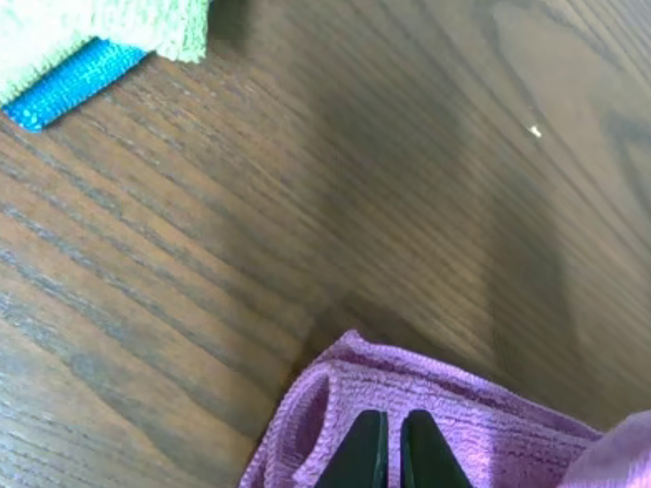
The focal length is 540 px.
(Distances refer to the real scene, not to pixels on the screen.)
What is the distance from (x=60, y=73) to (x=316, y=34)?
0.100 meters

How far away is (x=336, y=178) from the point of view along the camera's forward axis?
0.225m

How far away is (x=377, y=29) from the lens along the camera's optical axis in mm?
239

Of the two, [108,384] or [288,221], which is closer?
[108,384]

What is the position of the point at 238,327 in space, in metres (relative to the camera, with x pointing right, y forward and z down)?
(-0.031, 0.205, 0.031)

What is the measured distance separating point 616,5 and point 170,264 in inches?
11.35

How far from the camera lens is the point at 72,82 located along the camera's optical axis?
17.8cm

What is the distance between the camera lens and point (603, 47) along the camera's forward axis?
0.291m

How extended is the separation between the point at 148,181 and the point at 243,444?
3.96 inches

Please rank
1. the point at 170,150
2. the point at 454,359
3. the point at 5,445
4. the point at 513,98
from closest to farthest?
the point at 5,445 < the point at 170,150 < the point at 454,359 < the point at 513,98

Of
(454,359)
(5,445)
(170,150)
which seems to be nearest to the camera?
(5,445)

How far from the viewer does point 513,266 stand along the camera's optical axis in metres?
0.253

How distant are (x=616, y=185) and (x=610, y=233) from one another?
0.094 feet

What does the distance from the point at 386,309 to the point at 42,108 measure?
0.141 metres

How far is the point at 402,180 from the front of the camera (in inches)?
9.28

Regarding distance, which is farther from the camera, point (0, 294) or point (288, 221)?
point (288, 221)

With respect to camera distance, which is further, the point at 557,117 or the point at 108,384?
the point at 557,117

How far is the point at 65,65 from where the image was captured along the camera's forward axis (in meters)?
0.174

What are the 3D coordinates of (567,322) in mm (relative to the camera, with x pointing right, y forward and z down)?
(124, 263, 40)

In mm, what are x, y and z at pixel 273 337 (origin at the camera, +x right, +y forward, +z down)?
(-19, 209, 36)

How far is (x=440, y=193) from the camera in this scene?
24.2 centimetres

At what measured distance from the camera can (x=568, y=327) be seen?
0.862 ft
